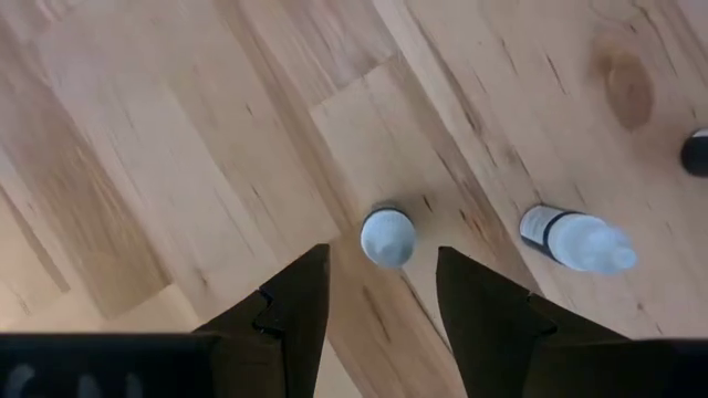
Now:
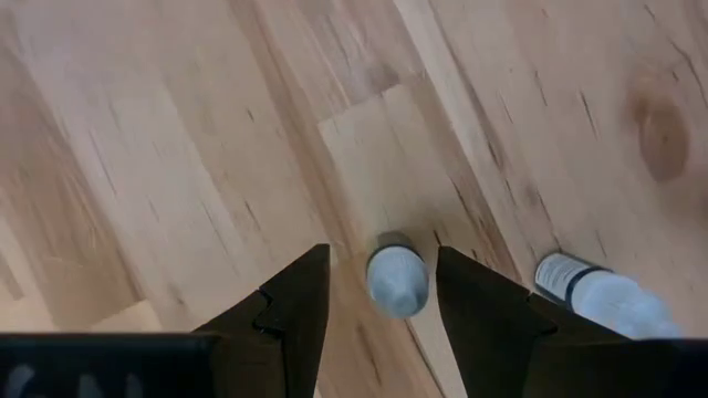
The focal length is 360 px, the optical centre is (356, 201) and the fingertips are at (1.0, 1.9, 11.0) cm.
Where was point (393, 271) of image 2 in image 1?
[384, 229]
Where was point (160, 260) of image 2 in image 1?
[183, 246]
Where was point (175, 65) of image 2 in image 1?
[177, 70]
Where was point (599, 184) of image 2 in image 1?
[571, 138]
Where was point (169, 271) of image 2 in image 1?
[193, 255]
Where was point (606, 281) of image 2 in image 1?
[576, 221]
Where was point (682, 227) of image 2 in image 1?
[652, 169]
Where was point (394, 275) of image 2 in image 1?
[385, 232]
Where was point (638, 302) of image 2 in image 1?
[600, 233]
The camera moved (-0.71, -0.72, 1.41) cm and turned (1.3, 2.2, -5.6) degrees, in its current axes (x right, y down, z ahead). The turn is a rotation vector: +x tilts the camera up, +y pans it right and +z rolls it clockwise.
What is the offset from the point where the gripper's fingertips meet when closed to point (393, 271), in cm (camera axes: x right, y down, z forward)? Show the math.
In image 1: (384, 229)
Lens distortion: small
With the camera's turn undone = (384, 229) rotated by (-1.3, -2.2, 5.6) degrees = (367, 239)
Shift in y = 239 - 271 = -32 px
Pixels from centre = 239 - 201 = 38 px
Depth = (focal length * move down - pixels from centre * move ahead) / shift = (360 * (-0.72) - 38 * 1.41) / (-32) = (-259.2 - 53.58) / (-32) = -312.78 / (-32) = 9.8 cm
Right of the camera = (x - centre x) * depth / focal length = (393 - 356) * 9.8 / 360 = 1.0 cm
Down from the camera = (y - centre y) * depth / focal length = (271 - 201) * 9.8 / 360 = 1.9 cm
From the fingertips = (right, down, depth) - fingertips = (1.0, 1.9, 9.8) - (1.0, 1.9, 11.0) = (0.0, 0.0, -1.2) cm
Would closing now pinch that exact spot? yes
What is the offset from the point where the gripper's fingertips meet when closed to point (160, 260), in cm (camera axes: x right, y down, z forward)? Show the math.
In image 1: (183, 246)
Lens distortion: small
With the camera's turn undone = (183, 246) rotated by (-1.3, -2.2, 5.6) degrees = (161, 237)
Shift in y = 237 - 260 = -23 px
Pixels from centre = 237 - 201 = 36 px
Depth = (focal length * move down - pixels from centre * move ahead) / shift = (360 * (-0.72) - 36 * 1.41) / (-23) = (-259.2 - 50.76) / (-23) = -309.96 / (-23) = 13.5 cm
Right of the camera = (x - centre x) * depth / focal length = (160 - 356) * 13.5 / 360 = -7.3 cm
Down from the camera = (y - centre y) * depth / focal length = (260 - 201) * 13.5 / 360 = 2.2 cm
From the fingertips = (right, down, depth) - fingertips = (-7.3, 2.2, 13.5) - (1.0, 1.9, 11.0) = (-8.3, 0.3, 2.5) cm
Would closing now pinch that exact spot? no
